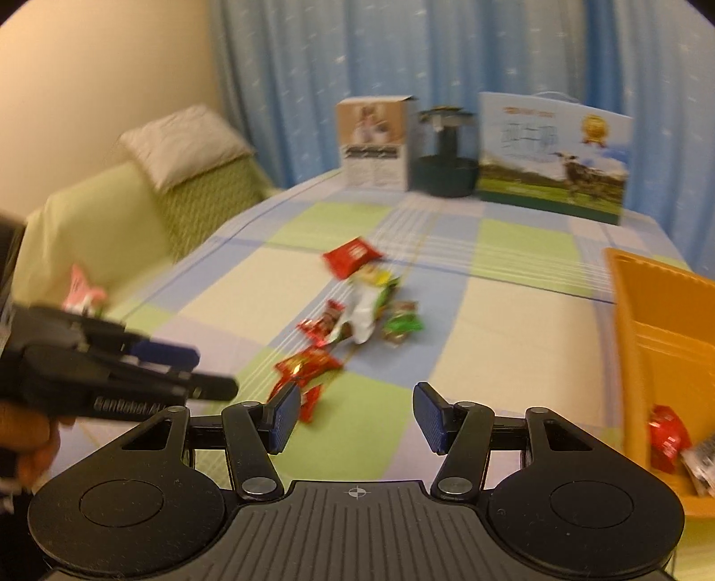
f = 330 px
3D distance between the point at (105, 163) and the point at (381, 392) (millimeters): 1488
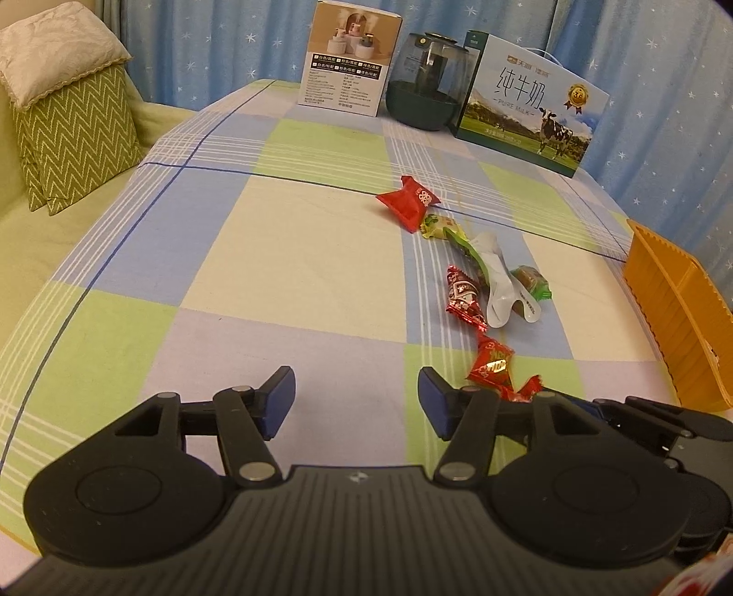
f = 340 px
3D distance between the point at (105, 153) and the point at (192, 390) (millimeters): 988
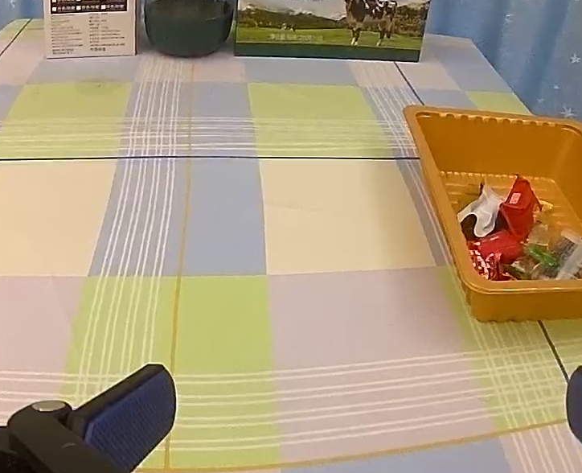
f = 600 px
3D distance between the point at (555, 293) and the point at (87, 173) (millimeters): 445
